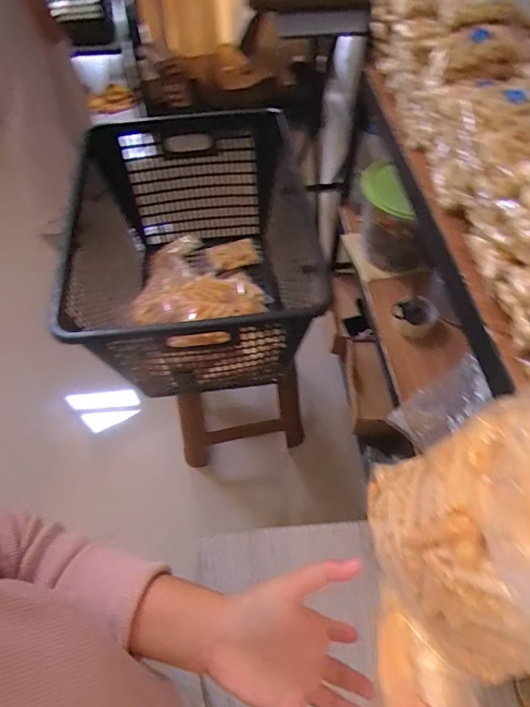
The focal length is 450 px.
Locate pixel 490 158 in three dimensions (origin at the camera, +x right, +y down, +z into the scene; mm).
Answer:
(265, -230, 526)

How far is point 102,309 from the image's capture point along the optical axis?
33.17 inches

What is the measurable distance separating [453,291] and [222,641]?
1.00 metres

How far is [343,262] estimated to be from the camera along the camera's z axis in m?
1.77

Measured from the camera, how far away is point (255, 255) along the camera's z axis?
1189 millimetres

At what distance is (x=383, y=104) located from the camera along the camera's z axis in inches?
36.32

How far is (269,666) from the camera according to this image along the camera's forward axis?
0.29 m

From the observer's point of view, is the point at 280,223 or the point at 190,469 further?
the point at 190,469

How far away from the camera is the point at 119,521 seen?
54.61 inches

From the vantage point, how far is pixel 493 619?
325 mm

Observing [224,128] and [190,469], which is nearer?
[224,128]

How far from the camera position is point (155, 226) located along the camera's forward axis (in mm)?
1158

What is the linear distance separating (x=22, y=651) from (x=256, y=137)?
1.07 m

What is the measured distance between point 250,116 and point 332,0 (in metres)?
0.40

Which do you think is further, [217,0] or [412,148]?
[217,0]

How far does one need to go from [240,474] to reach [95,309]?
771 mm

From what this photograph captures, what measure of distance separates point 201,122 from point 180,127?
5.2cm

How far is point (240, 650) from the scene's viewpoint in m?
0.29

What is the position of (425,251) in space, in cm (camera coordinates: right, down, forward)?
(37.9, -24.2, 106.1)

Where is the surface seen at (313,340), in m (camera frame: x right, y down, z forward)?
(0.152, -0.040, 1.392)

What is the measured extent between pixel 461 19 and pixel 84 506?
148.1 cm

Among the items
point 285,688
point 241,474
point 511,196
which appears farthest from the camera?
point 241,474

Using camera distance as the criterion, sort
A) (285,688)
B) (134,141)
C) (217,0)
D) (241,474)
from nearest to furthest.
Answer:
(285,688), (134,141), (241,474), (217,0)
